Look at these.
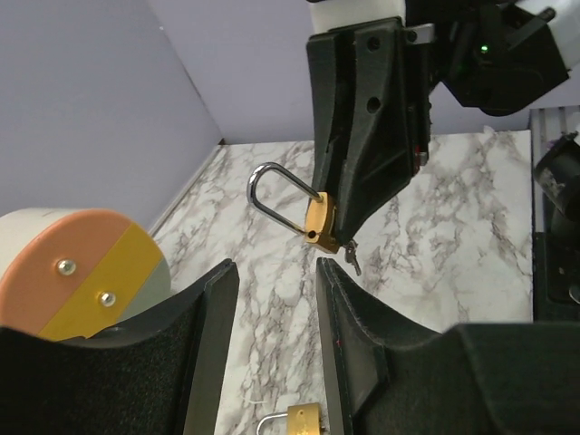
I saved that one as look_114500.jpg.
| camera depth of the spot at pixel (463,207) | 566 mm |
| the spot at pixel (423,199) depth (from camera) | 606 mm |
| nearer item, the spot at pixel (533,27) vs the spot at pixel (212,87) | The spot at pixel (533,27) |
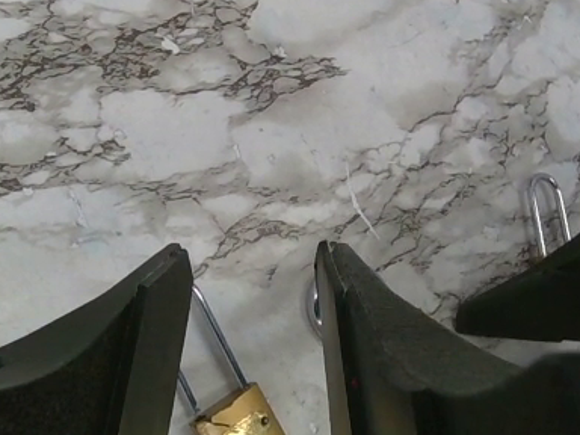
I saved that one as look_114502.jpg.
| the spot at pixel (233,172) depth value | 265 mm |
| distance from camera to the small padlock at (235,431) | 229 mm |
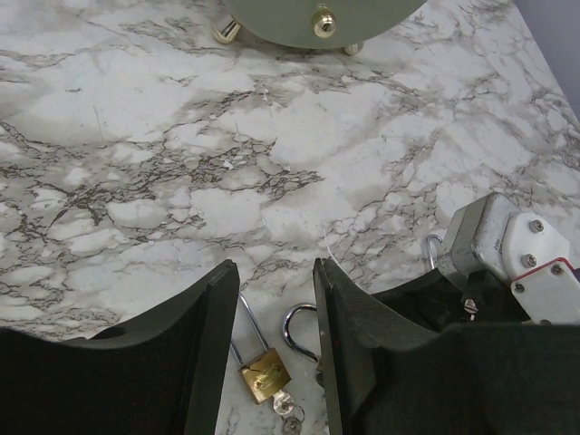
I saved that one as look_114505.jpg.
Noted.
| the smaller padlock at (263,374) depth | 245 mm |
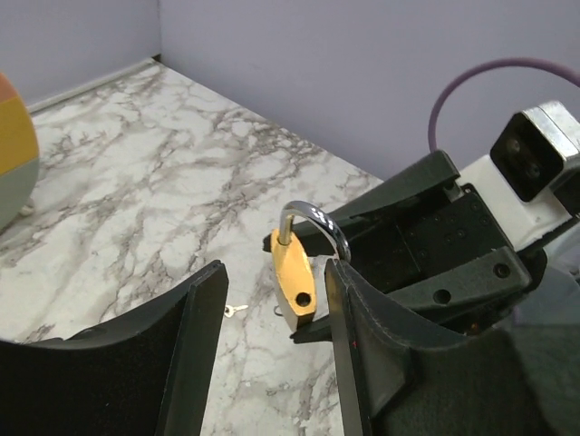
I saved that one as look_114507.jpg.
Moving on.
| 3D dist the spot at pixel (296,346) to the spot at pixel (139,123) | 501 mm |
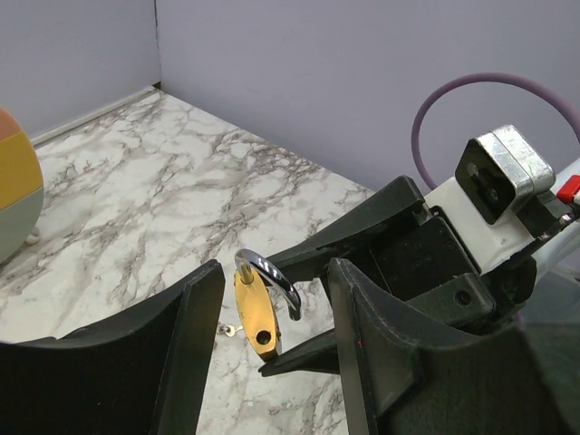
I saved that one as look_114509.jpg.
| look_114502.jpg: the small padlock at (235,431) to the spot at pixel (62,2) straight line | 192 mm |
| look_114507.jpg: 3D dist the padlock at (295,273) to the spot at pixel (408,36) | 578 mm |
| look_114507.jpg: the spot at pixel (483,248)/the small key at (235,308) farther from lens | The small key at (235,308) |
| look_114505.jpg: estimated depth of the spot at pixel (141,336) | 71 mm |
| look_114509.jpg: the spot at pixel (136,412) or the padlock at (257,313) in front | The spot at pixel (136,412) |
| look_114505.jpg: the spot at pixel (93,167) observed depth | 255 mm |
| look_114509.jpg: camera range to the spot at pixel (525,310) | 595 mm |
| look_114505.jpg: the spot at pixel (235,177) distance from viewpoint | 300 mm |
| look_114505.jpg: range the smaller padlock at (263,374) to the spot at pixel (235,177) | 156 mm |
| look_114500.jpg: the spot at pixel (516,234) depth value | 501 mm |
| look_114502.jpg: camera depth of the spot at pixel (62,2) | 250 mm |
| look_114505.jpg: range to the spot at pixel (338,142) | 362 mm |
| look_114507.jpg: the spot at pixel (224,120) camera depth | 738 mm |
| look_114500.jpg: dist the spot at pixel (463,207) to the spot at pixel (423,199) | 66 mm |
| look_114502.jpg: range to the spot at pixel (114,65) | 253 mm |
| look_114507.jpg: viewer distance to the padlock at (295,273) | 173 mm |
